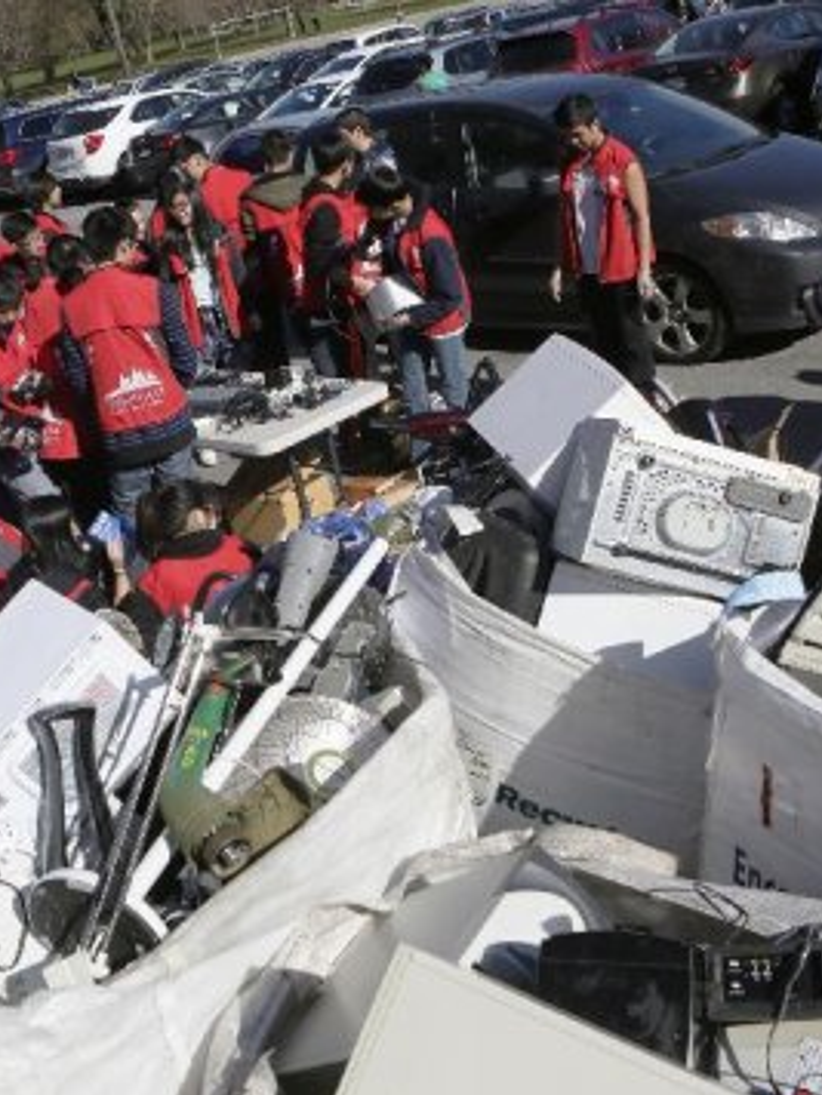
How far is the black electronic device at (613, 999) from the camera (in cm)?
224.8
